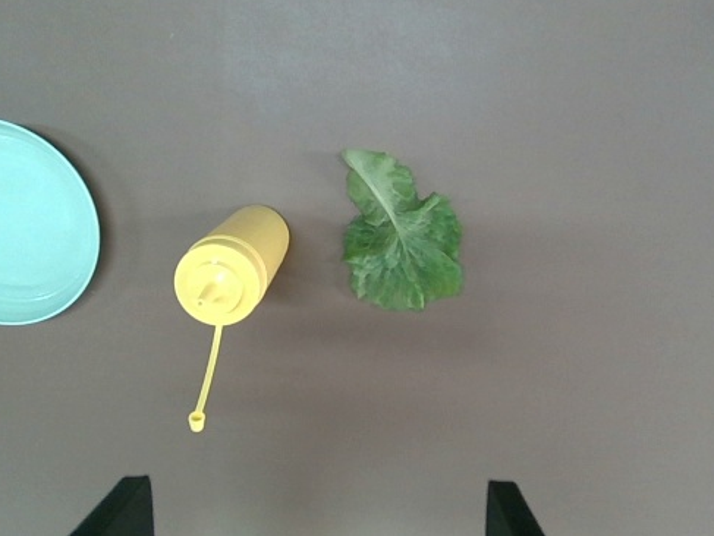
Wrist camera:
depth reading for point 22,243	22.1 inches
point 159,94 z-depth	20.9 inches
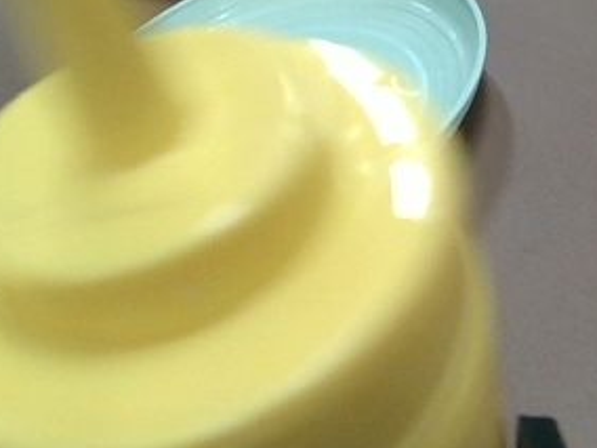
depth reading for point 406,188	3.3 inches
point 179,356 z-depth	3.1 inches
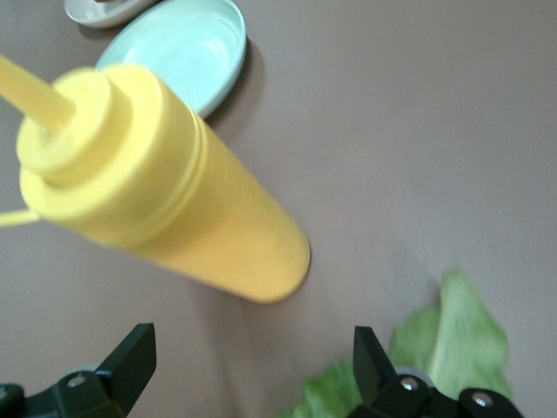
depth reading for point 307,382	8.0 inches
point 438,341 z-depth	6.8 inches
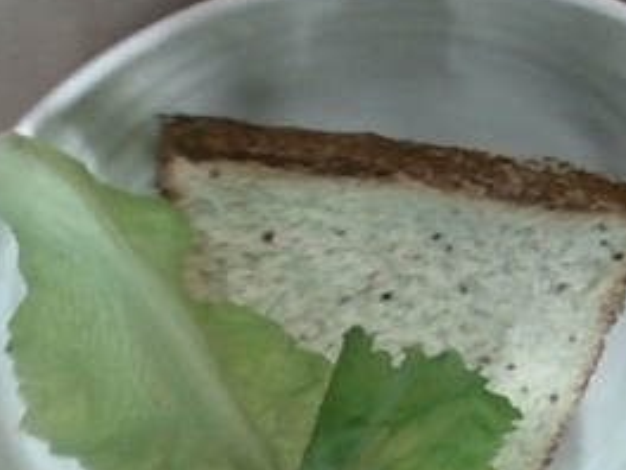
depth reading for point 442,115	7.6 inches
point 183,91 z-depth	7.1 inches
